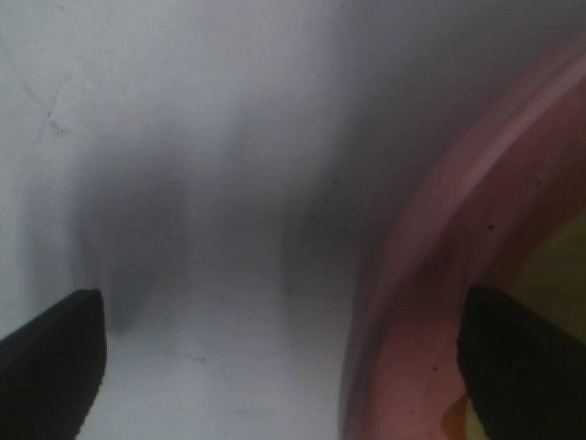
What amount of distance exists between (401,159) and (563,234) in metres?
0.041

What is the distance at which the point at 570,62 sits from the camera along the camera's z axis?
0.382 feet

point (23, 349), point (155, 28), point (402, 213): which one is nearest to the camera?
point (23, 349)

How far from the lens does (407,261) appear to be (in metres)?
0.129

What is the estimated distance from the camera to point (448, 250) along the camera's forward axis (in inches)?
4.97

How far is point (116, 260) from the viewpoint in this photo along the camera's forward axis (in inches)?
4.97

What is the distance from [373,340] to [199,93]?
7.7 cm

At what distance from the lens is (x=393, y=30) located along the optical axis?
0.114 meters

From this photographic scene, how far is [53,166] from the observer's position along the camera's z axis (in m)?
0.117

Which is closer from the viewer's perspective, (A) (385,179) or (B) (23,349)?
(B) (23,349)

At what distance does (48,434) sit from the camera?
0.309 ft

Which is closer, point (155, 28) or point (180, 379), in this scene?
point (155, 28)

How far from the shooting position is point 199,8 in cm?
10.8

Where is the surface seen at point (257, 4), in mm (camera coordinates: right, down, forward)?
(-8, -47, 109)

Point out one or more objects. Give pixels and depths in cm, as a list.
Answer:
- sandwich (574,275): 12.2 cm

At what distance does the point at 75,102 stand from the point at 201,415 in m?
0.090

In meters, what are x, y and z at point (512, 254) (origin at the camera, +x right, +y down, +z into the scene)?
(0.053, 0.008, 0.125)
